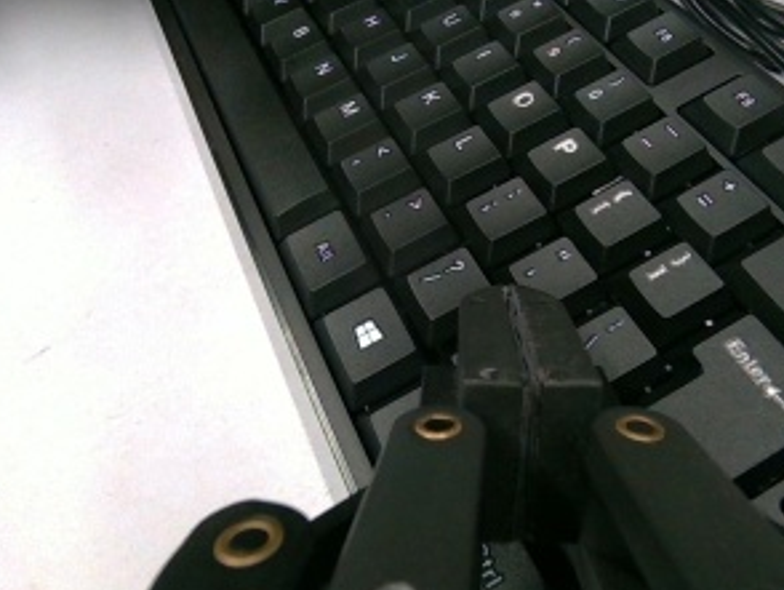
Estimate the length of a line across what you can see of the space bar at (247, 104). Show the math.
Actual size ≈ 1.7 cm
Edges: (221, 118), (276, 90)
Size in pixels = sqrt((276 - 221)^2 + (118 - 90)^2) = 62 px
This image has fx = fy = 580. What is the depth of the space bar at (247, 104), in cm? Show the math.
Depth = focal length * actual size / size in pixels = 580 * 1.7 / 62 = 15.9 cm
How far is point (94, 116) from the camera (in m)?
0.191
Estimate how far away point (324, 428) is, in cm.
12.5
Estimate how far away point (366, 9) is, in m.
0.170
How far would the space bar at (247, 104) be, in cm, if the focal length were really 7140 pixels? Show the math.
Depth = focal length * actual size / size in pixels = 7140 * 1.7 / 62 = 195.8 cm
